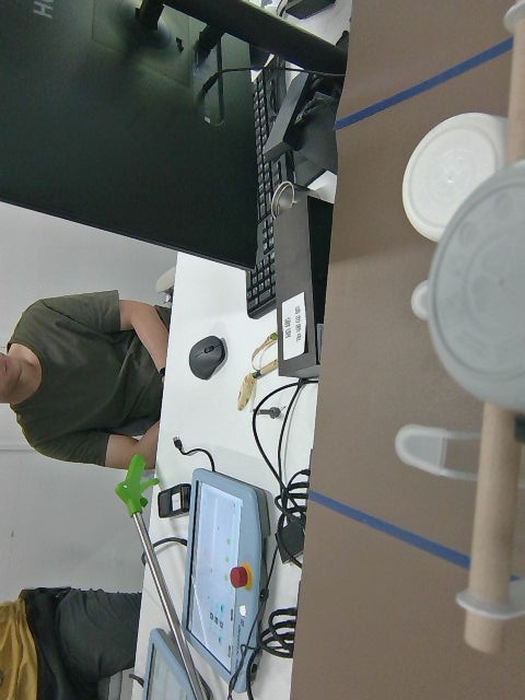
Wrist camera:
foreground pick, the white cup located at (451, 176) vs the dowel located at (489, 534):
dowel
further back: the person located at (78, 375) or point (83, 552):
point (83, 552)
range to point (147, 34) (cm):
59
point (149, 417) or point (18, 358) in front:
point (18, 358)
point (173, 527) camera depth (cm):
105
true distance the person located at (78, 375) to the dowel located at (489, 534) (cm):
132
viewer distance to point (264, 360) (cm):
83
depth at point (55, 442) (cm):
137
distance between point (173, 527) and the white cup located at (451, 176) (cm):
97
